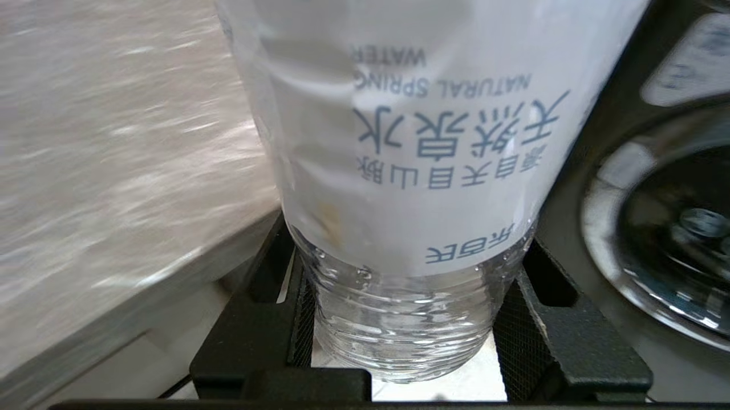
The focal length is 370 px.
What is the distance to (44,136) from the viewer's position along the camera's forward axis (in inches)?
10.56

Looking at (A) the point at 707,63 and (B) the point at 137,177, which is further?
(A) the point at 707,63

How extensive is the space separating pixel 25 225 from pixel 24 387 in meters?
0.098

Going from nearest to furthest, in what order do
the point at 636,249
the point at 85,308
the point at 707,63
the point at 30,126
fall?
the point at 85,308 → the point at 30,126 → the point at 707,63 → the point at 636,249

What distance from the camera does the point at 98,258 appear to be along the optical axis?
0.705 ft

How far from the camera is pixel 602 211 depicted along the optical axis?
2.625ft

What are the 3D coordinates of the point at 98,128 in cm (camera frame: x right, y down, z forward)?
(-19.8, -6.2, 27.6)

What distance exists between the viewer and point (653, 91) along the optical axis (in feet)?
2.034

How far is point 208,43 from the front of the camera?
0.352m

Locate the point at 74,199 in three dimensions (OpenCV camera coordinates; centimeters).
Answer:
(-18.6, -0.8, 23.8)

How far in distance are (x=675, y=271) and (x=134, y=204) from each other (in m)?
0.982

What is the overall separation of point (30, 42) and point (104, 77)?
0.092 m

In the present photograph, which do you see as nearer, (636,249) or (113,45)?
(113,45)

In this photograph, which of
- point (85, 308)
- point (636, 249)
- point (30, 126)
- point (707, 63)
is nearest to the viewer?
point (85, 308)

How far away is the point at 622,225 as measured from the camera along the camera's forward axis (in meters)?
0.792

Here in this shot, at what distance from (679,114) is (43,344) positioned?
0.847 metres

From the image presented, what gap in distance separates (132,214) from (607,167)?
0.826m

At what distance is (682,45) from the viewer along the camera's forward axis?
0.564m

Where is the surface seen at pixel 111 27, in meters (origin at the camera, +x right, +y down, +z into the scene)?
(-0.244, -0.179, 0.358)

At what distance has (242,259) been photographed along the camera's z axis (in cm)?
24.0

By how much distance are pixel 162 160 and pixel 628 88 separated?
765 millimetres

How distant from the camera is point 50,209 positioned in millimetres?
232

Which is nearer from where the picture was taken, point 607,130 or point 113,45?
point 113,45
